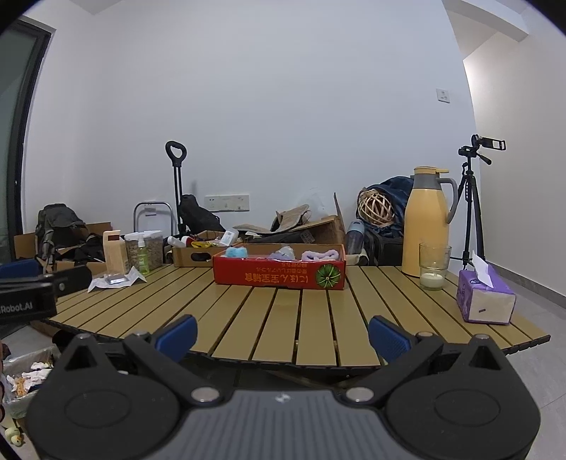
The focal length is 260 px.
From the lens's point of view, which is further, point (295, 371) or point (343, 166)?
point (343, 166)

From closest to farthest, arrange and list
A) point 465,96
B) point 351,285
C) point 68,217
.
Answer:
1. point 351,285
2. point 465,96
3. point 68,217

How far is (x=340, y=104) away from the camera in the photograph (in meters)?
1.228

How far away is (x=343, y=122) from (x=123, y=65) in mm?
1592

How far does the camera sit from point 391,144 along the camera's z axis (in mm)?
1243

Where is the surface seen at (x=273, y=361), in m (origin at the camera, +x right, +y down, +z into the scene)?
(-0.015, 0.138, 0.327)

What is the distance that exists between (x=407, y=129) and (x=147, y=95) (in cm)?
158.9

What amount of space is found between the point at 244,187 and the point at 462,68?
1.623 metres

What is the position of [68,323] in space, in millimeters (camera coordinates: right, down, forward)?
(-434, 136, 380)

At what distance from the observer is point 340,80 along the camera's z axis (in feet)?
3.922

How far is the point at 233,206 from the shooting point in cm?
139.7

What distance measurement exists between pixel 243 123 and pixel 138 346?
144.5cm

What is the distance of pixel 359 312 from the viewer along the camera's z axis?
1.541ft

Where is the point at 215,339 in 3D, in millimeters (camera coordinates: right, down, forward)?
(-105, 127, 377)

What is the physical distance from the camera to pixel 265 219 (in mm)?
1395

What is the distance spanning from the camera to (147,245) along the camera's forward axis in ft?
2.518

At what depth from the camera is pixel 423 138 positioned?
3.978 ft

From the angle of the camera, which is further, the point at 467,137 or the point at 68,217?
the point at 68,217

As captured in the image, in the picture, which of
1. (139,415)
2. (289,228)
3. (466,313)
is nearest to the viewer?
(139,415)

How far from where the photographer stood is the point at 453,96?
1.128 m

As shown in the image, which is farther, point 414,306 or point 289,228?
point 289,228

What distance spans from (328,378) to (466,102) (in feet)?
5.703

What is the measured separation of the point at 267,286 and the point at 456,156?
1.347 m
